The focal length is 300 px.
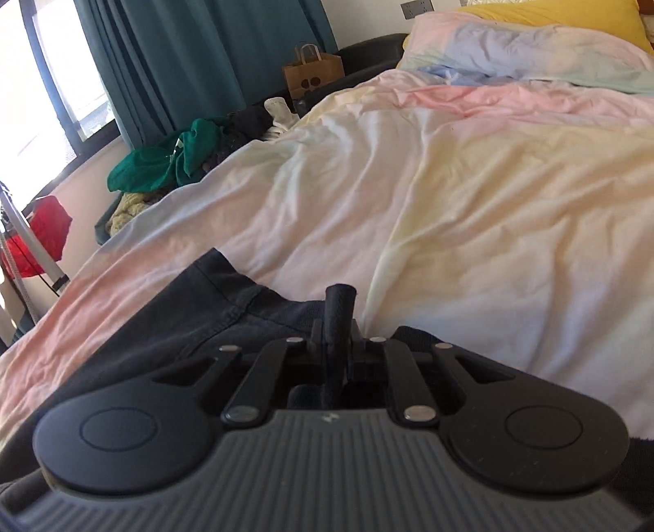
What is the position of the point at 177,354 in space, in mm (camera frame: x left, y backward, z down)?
(109, -186, 69)

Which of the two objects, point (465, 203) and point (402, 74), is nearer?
point (465, 203)

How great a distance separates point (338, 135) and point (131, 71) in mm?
1306

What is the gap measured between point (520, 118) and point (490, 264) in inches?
10.77

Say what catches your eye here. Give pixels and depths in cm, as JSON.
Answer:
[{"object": "pastel sheet", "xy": [470, 197], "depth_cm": 23.4}]

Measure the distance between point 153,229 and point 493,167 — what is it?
1.367 ft

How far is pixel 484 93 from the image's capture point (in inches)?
15.54

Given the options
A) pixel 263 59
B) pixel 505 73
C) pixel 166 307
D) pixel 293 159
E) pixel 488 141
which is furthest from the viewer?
pixel 263 59

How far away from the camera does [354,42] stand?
1.411 metres

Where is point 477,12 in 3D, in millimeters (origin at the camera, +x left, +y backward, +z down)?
(-393, -559, -662)

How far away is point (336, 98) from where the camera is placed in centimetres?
55.6

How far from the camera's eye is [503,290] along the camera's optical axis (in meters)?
0.159

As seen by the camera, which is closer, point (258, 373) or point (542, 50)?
point (258, 373)

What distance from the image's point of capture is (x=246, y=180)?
369 mm

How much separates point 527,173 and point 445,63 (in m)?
0.521

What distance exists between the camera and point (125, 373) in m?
0.180

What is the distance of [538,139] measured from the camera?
0.858 ft

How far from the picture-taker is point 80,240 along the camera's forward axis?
3.946 ft
